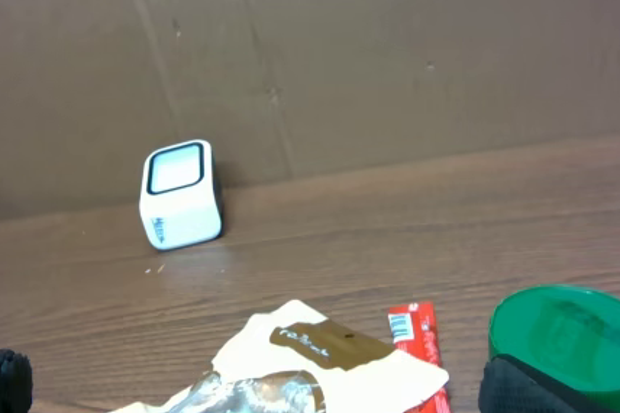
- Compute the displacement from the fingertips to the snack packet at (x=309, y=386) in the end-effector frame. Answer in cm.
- Right: 3.0 centimeters, down: 14.9 centimeters and forward: 14.2 centimeters
